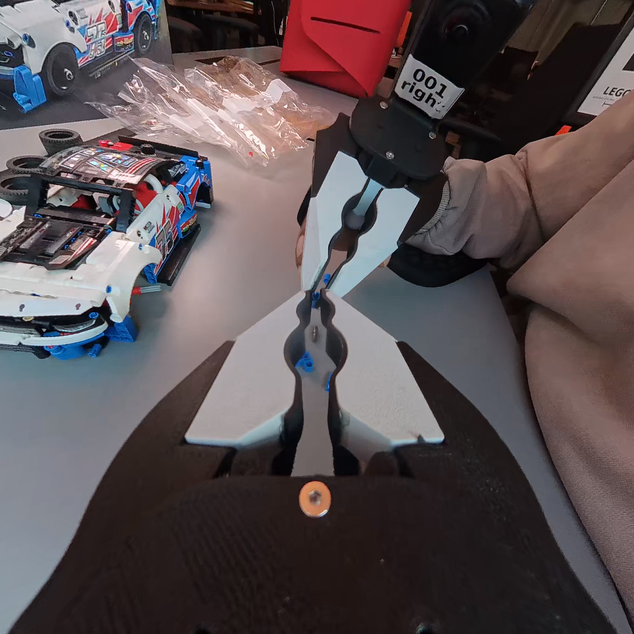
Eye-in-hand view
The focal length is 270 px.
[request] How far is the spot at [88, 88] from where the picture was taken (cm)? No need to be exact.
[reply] The depth is 42 centimeters.
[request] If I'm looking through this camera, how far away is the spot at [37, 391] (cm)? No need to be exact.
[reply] It's roughly 17 centimeters from the lens.
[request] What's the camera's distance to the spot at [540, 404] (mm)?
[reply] The depth is 218 millimeters.
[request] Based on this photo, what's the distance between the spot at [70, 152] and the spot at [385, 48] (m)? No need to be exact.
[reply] 0.89 meters or so.
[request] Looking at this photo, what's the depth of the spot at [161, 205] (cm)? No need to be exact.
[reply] The spot at [161, 205] sits about 25 centimeters away.
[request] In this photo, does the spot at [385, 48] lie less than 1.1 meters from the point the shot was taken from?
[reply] Yes
